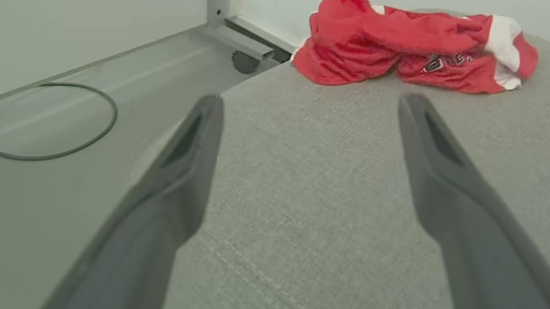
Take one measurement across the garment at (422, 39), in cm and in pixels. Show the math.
True size: about 21.3 cm
Endpoints: (311, 33), (530, 45)
Size in pixels = sqrt((530 - 311)^2 + (45 - 33)^2) = 219 px
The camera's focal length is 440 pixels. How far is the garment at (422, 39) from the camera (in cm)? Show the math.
Distance from the camera = focal length * true size / size in pixels = 440 * 21.3 / 219 = 42.8 cm
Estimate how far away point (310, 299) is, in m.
0.232
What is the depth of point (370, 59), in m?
0.383
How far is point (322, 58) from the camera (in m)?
0.396
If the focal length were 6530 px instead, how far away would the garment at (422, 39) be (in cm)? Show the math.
Distance from the camera = focal length * true size / size in pixels = 6530 * 21.3 / 219 = 635.1 cm
